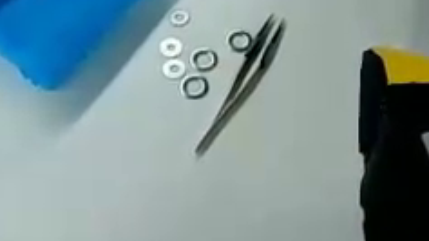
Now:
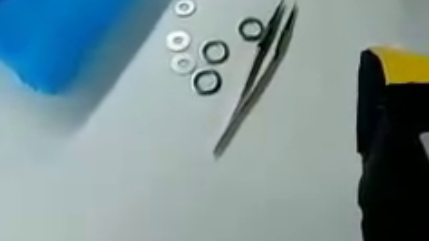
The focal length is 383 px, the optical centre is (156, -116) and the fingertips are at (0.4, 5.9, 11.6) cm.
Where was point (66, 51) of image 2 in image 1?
[68, 52]
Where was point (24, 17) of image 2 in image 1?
[30, 19]
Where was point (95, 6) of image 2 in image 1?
[95, 11]
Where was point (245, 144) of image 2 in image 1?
[229, 147]
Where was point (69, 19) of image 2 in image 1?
[71, 21]
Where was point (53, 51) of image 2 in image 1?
[55, 51]
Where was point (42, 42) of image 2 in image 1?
[45, 42]
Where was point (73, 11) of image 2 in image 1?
[74, 15]
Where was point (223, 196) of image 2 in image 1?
[213, 198]
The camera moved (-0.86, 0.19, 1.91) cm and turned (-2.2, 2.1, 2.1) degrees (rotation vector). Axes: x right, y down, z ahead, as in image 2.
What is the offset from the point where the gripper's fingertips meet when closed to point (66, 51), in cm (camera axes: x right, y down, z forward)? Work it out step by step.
In image 1: (68, 52)
Lens distortion: too large to triangulate
Depth by eye: about 20.9 cm
Right of the camera: about -5.4 cm
Down from the camera: about 10.0 cm
From the fingertips = (right, down, depth) - fingertips = (-5.4, 10.0, 20.9) - (0.4, 5.9, 11.6) = (-5.8, 4.1, 9.3) cm
Between the fingers? no
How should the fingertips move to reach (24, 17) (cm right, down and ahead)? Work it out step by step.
In image 1: (30, 19)
Lens distortion: too large to triangulate
Depth by eye: about 26.2 cm
Right of the camera: about -9.8 cm
Down from the camera: about 9.9 cm
From the fingertips = (right, down, depth) - fingertips = (-9.8, 9.9, 26.2) - (0.4, 5.9, 11.6) = (-10.2, 4.0, 14.6) cm
Between the fingers? no
